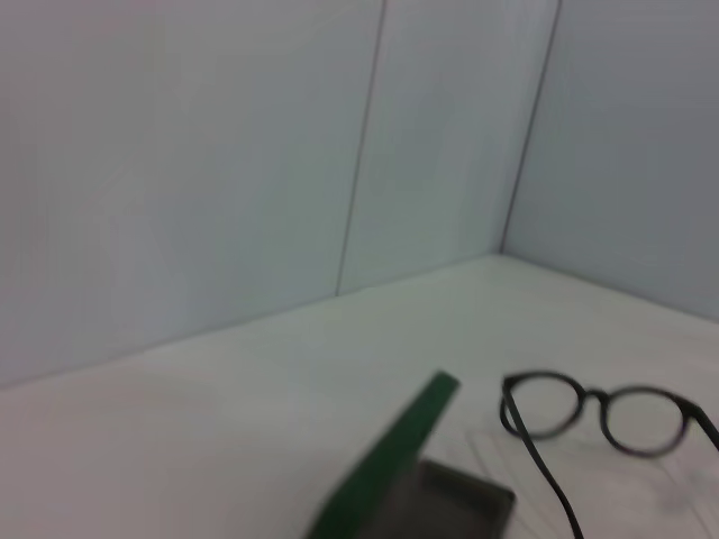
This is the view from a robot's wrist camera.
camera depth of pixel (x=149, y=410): 46.4 centimetres
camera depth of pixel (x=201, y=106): 50.6 centimetres
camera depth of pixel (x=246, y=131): 54.9 centimetres
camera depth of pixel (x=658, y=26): 85.8 centimetres
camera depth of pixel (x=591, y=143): 93.1 centimetres
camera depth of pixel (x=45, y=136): 42.2 centimetres
